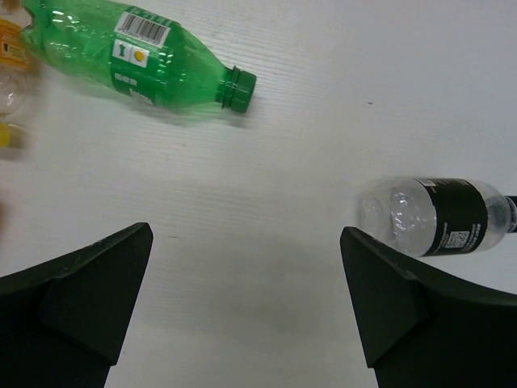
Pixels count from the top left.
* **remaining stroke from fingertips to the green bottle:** 121 mm
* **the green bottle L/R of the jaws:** left
